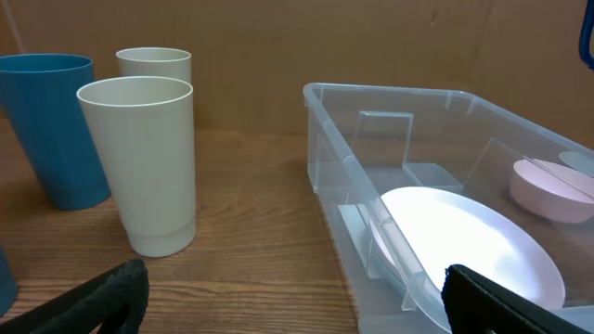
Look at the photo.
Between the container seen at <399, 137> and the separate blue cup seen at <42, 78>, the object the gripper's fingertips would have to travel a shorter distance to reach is the separate blue cup.
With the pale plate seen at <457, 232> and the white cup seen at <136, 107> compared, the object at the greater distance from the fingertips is the pale plate.
